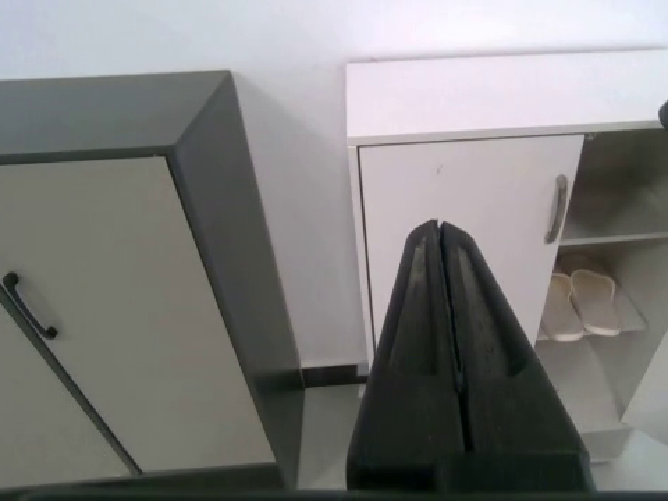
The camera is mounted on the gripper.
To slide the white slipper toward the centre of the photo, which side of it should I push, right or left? Right
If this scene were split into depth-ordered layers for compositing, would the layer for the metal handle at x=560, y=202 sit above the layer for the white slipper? Yes
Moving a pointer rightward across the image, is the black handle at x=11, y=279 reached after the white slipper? No
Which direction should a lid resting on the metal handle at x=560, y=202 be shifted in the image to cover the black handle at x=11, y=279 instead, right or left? Left
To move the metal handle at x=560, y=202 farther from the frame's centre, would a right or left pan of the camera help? Left
